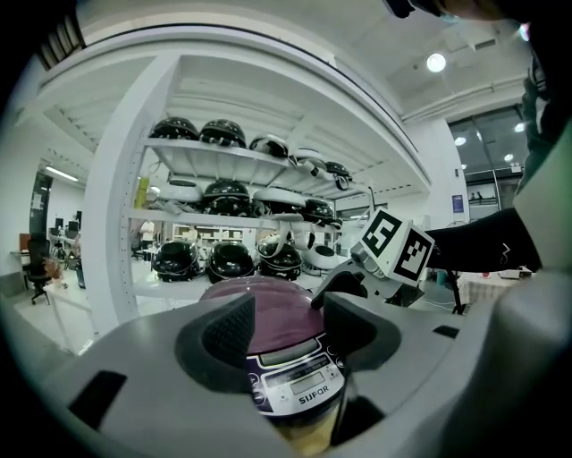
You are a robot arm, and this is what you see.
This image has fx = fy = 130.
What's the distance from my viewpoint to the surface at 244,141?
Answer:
The camera is 30.6 in from the surface at 244,141.
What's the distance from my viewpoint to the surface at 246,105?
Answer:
The camera is 49.9 in from the surface at 246,105.
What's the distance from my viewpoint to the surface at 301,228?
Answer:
The camera is 34.2 in from the surface at 301,228.
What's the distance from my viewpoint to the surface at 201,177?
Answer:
The camera is 43.6 in from the surface at 201,177.
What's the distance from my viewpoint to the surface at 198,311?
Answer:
The camera is 2.1 in from the surface at 198,311.
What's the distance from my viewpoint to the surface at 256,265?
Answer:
The camera is 41.6 in from the surface at 256,265.
